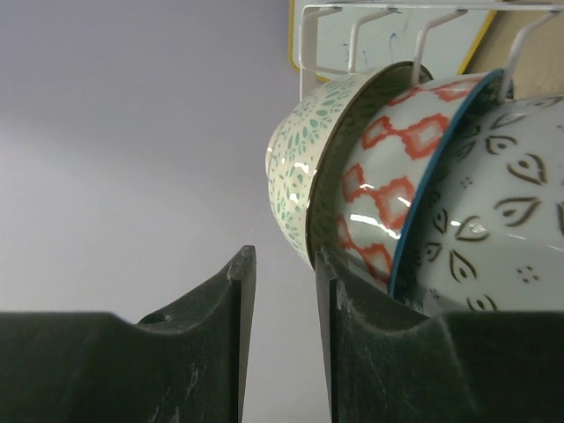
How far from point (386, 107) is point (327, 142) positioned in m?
0.029

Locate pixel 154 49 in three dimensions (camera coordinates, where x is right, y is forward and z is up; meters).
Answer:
(-0.185, 0.476, 0.231)

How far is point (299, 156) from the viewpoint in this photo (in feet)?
0.473

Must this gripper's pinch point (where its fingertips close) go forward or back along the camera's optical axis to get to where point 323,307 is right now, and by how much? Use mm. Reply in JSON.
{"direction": "back", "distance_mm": 35}

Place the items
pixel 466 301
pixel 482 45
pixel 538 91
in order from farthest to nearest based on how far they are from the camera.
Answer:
pixel 482 45, pixel 538 91, pixel 466 301

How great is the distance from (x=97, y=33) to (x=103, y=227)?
27.0 cm

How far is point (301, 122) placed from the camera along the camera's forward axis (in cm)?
15.0

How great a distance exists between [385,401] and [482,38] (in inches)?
15.67

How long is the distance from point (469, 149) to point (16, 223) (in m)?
0.587

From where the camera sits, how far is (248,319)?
11.5 cm

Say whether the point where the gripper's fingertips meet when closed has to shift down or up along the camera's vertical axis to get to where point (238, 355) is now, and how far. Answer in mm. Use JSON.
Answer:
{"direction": "down", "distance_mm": 22}

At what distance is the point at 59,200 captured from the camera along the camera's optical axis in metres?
0.489

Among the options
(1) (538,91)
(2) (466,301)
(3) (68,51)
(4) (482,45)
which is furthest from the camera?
(3) (68,51)

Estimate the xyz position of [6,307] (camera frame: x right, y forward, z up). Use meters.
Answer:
(-0.410, 0.498, -0.133)

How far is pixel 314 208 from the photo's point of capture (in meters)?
0.138

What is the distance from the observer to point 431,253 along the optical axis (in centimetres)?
10.9

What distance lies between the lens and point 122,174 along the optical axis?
1.603 feet

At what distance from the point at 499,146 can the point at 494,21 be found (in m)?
0.330

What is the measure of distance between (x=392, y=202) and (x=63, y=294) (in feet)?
1.779

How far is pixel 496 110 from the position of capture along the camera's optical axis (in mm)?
118

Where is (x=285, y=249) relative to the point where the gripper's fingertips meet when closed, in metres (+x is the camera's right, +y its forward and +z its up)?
(-0.002, 0.356, -0.033)

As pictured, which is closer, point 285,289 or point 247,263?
point 247,263

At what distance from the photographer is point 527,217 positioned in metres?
0.090

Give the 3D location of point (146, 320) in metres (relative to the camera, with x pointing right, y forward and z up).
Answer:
(-0.029, 0.071, -0.022)

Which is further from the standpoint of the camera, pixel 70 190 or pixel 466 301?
pixel 70 190

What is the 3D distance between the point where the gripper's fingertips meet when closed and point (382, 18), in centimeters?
33.2

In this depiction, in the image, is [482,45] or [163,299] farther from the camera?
[163,299]
